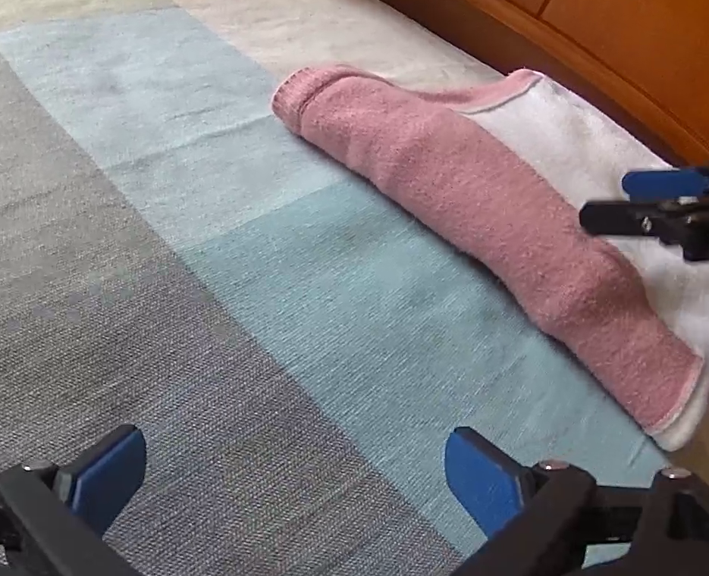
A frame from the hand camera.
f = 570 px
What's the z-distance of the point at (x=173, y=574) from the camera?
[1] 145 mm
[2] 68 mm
1
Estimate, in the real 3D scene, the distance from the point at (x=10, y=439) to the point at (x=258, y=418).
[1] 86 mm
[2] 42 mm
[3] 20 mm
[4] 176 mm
1
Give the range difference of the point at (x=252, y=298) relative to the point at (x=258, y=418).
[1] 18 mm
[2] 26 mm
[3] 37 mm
3
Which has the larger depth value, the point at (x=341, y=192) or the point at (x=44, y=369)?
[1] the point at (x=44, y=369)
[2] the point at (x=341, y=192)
2
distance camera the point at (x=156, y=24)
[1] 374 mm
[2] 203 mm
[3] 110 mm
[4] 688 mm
1
